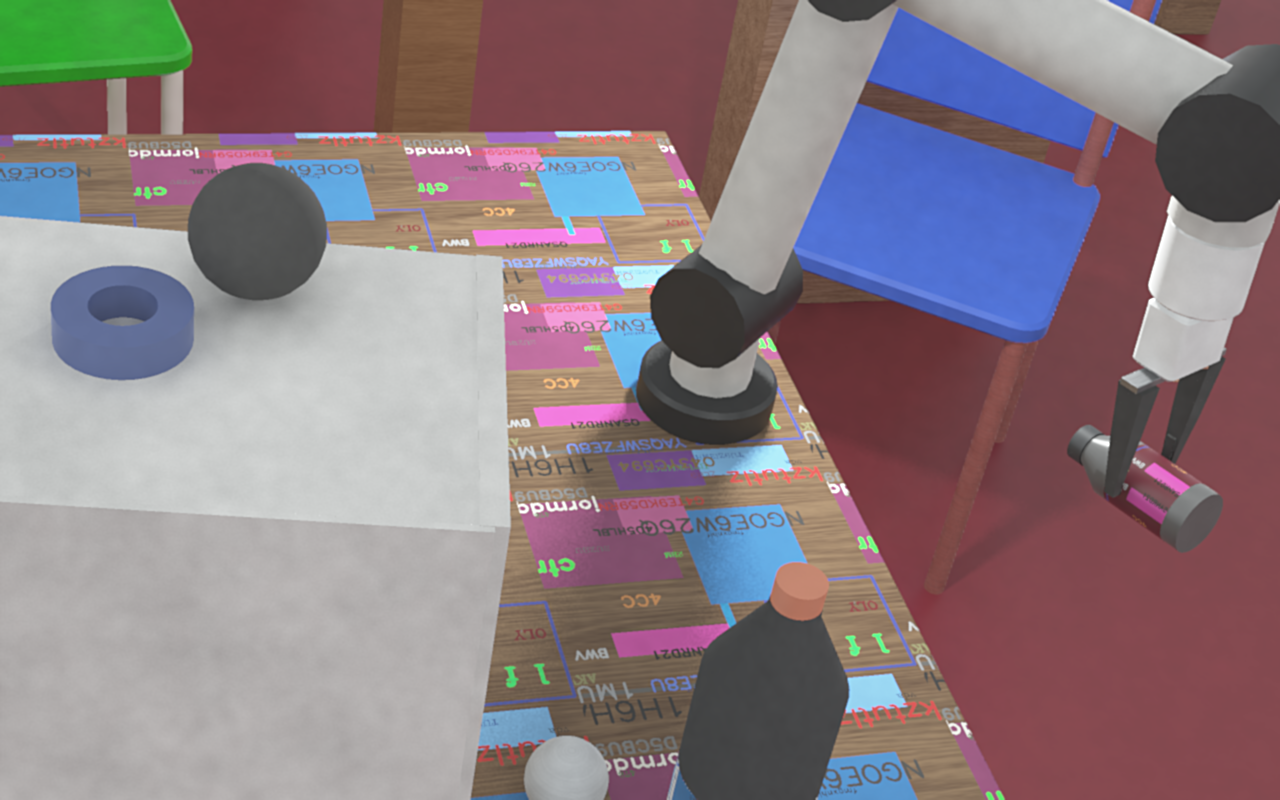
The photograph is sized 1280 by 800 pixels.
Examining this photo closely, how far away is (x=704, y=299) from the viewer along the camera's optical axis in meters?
1.574

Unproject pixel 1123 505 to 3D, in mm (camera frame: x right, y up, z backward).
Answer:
(368, -80, -1472)

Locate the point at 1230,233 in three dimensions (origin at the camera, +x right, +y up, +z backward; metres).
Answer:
(0.403, 0.114, -1.320)

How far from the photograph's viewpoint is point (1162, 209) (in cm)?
358.0

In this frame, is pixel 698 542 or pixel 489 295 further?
pixel 698 542

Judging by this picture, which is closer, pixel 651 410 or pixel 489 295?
pixel 489 295

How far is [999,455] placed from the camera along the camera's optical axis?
291.9 cm

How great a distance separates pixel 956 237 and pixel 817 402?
0.514 meters

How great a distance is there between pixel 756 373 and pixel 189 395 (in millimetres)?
853

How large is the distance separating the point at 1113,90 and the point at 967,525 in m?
1.524

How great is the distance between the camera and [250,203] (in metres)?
0.907

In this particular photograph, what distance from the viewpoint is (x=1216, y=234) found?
1.323 meters

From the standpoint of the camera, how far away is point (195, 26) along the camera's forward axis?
11.711ft

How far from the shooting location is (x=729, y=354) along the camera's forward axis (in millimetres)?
1586

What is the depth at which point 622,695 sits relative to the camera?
1.408 m

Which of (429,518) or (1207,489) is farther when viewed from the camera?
(1207,489)

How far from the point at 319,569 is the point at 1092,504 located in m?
2.167
